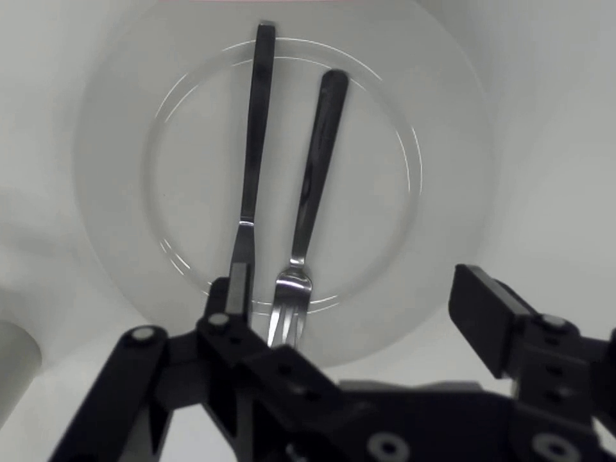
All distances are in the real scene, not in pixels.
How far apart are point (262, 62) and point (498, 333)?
0.610 feet

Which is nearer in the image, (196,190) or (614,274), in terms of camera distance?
(196,190)

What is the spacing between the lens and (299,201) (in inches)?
11.28

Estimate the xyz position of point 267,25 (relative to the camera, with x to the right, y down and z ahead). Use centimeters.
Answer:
(-2.2, -11.3, 24.2)

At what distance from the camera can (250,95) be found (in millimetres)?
254

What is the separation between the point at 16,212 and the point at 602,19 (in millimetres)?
387

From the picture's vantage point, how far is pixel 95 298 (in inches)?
12.57

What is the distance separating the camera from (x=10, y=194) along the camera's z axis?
292 mm

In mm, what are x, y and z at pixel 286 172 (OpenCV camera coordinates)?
(-14, -38, 282)

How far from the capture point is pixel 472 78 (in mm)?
248

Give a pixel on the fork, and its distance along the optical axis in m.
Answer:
(312, 186), 0.281 m

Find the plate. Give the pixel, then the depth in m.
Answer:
[451, 160], 0.269 m

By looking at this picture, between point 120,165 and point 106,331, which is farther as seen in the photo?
point 106,331

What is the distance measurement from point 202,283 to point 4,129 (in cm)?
16.9

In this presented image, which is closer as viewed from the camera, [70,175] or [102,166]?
[102,166]

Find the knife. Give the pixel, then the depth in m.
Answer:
(256, 141), 0.263 m

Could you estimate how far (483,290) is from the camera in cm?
14.4

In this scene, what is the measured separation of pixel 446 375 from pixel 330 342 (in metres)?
0.096

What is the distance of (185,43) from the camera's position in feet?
0.806

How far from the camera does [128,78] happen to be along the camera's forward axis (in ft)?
0.817
